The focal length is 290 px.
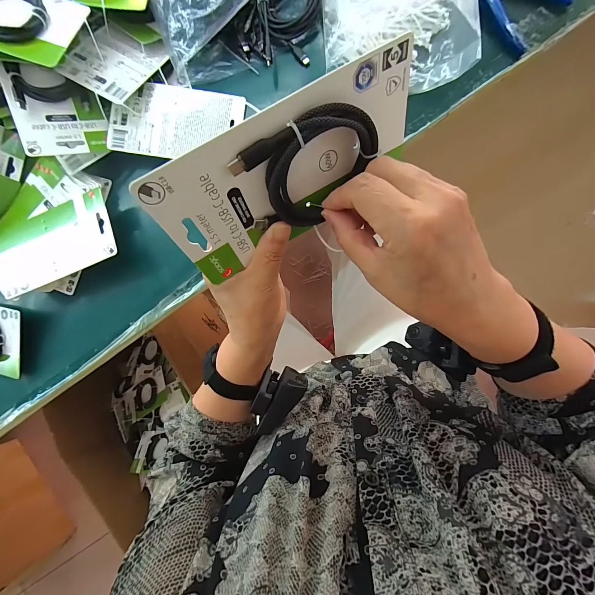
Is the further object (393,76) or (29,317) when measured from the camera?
(29,317)

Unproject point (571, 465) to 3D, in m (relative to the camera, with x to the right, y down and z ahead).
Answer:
(0.199, 0.122, 0.208)

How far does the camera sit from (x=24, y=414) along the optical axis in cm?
41.6

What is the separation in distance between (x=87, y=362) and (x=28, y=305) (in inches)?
5.08

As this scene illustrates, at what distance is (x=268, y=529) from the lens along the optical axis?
0.196 meters

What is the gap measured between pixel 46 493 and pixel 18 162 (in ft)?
4.679

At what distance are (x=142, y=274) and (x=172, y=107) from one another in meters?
0.239

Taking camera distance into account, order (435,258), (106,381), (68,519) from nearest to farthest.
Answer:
(435,258)
(106,381)
(68,519)

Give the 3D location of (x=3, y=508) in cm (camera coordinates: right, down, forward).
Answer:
(-109.2, 78.4, 106.4)

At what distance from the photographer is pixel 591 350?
0.229 meters

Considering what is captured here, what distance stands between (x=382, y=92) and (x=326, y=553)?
293 millimetres

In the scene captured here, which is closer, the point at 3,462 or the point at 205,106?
the point at 205,106

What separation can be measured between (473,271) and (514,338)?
0.216 feet

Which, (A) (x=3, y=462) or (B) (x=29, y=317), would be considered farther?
(A) (x=3, y=462)

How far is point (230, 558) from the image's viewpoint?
0.199m

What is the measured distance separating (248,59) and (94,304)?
0.420 meters

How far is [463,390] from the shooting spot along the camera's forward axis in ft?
1.289

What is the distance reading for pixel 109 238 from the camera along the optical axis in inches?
15.24

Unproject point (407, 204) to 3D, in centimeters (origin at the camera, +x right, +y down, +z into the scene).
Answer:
(5.9, -5.0, 15.4)

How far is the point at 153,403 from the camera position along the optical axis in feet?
2.507

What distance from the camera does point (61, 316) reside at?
428 millimetres

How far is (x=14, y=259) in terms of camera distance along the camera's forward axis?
0.403 m

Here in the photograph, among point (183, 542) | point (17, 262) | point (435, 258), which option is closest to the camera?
point (435, 258)
